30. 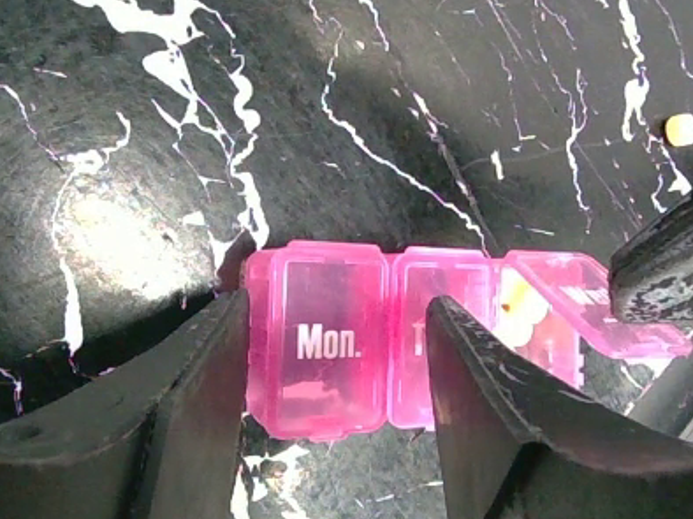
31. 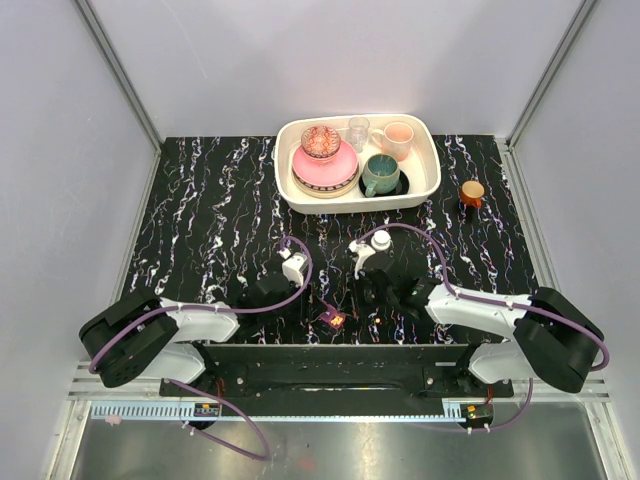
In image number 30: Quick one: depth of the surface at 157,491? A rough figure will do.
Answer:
~81 millimeters.
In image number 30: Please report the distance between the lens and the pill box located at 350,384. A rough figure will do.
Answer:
~143 millimeters.
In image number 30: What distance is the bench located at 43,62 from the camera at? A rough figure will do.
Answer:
~136 millimeters.
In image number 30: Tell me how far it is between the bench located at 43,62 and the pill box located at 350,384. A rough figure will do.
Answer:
~91 millimeters.
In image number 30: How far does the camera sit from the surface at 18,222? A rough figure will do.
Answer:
~134 millimeters.
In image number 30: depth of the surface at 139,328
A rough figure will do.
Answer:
~146 millimeters.
